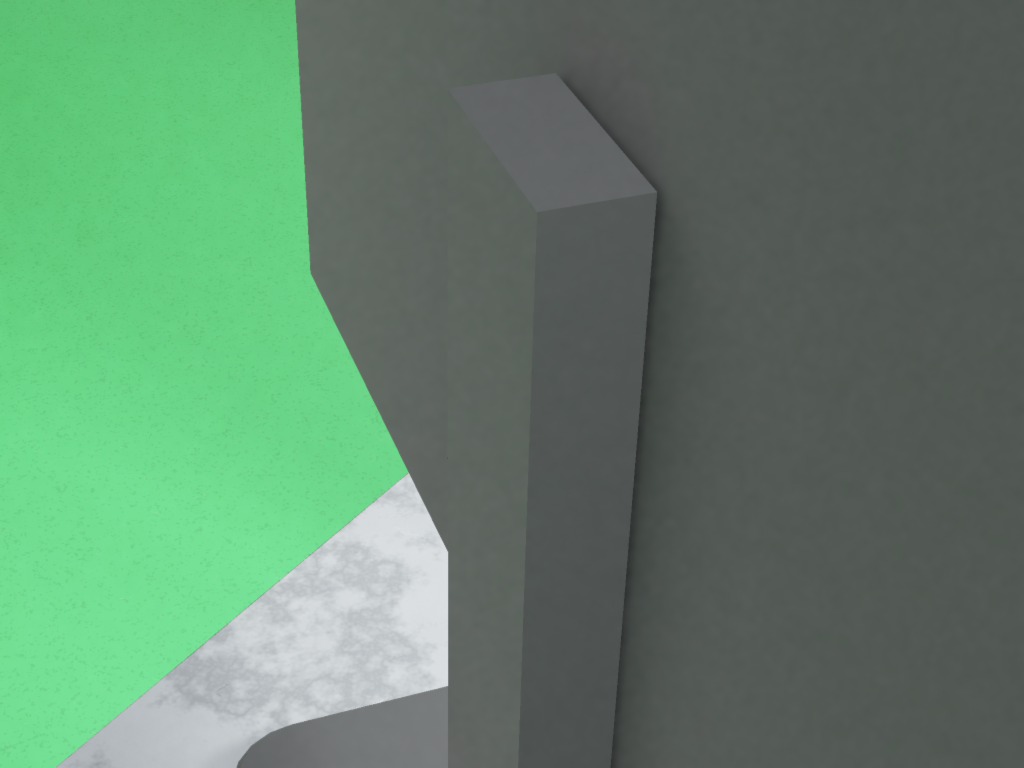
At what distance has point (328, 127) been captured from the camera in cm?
61.2

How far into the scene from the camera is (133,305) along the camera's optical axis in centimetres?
195.3

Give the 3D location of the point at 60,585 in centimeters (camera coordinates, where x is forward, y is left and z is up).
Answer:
(157.6, 41.5, -18.5)

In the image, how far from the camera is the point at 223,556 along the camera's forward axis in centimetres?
161.2

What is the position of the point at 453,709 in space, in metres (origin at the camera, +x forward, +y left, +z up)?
(0.475, 0.016, -0.090)

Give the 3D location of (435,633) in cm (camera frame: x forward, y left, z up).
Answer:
(63.1, 2.8, -9.2)

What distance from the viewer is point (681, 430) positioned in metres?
0.349

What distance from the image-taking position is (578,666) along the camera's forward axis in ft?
1.331

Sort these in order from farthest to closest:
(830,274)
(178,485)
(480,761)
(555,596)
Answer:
(178,485), (480,761), (555,596), (830,274)

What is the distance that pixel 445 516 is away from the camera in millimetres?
554

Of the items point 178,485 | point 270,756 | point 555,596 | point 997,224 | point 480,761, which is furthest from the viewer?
point 178,485

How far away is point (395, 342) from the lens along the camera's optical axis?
1.889ft

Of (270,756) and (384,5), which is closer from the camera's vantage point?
(384,5)

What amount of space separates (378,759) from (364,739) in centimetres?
1.0

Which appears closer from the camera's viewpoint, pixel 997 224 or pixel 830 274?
pixel 997 224

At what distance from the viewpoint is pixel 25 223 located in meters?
2.093

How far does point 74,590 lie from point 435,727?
3.482ft

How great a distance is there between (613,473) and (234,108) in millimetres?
2056

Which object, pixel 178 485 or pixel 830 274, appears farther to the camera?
pixel 178 485

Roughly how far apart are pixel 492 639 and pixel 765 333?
145 mm

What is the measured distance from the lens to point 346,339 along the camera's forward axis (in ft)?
2.138

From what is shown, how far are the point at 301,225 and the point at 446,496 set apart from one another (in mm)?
1590

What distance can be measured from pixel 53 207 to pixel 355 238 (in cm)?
161.4
